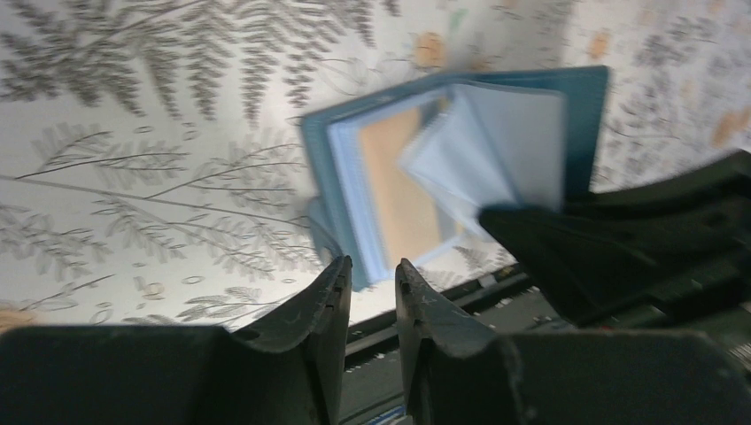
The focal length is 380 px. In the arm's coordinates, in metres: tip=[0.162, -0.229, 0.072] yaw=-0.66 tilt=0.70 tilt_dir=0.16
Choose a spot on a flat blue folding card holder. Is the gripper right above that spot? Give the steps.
Flat blue folding card holder: at (586, 106)
Going straight down, the gripper lands at: (314, 214)
Offset right in the image ≈ 0.112 m
Offset up in the image ≈ 0.055 m
Image right, in the arm's axes = (cos(yaw), sin(yaw)) = (cos(-0.66), sin(-0.66)) = (0.790, -0.613)
Image up, in the arm's axes = (-sin(yaw), cos(yaw)) = (0.613, 0.790)
Move = offset right × image right + offset up × image up = 0.112 × (0.790, -0.613) + 0.055 × (0.613, 0.790) = (0.122, -0.025) m
Target = tip + move = (0.162, -0.229) + (0.122, -0.025) = (0.284, -0.254) m
Distance to move = √(0.122² + (-0.025)²) = 0.125 m
Lined up (within 0.02 m)? 0.125 ≥ 0.02, so no
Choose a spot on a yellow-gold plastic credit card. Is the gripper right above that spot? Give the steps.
Yellow-gold plastic credit card: at (400, 199)
Going straight down, the gripper lands at: (314, 214)
Offset right in the image ≈ 0.051 m
Offset up in the image ≈ 0.000 m
Image right, in the arm's axes = (cos(yaw), sin(yaw)) = (cos(-0.66), sin(-0.66)) = (0.790, -0.613)
Image up, in the arm's axes = (-sin(yaw), cos(yaw)) = (0.613, 0.790)
Move = offset right × image right + offset up × image up = 0.051 × (0.790, -0.613) + 0.000 × (0.613, 0.790) = (0.040, -0.031) m
Target = tip + move = (0.162, -0.229) + (0.040, -0.031) = (0.202, -0.260) m
Distance to move = √(0.040² + (-0.031)²) = 0.051 m
Lined up (within 0.02 m)? 0.051 ≥ 0.02, so no
